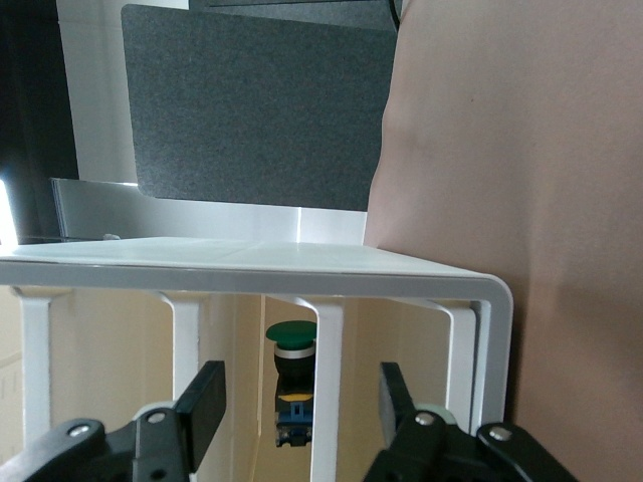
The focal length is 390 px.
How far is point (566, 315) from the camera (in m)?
0.158
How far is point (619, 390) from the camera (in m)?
0.130
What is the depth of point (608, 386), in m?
0.134
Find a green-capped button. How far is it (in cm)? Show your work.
Position in the image: (289, 372)
Edges: (291, 320), (291, 446)
Size in the image = 446 - 320 = 126 px
Physical size ≈ 8.2 cm
Depth = focal length × physical size / size in the image = 390 × 8.2 / 126 = 25.4 cm
